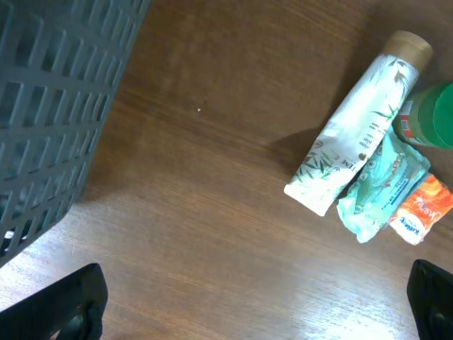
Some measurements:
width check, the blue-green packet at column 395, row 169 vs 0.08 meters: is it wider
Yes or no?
No
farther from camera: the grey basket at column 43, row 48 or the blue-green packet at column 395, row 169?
It's the blue-green packet.
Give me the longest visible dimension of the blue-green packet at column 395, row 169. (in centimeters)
It comes to about 12.0 centimeters.
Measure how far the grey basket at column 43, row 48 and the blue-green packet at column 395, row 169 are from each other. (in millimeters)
That's roughly 319 millimeters.
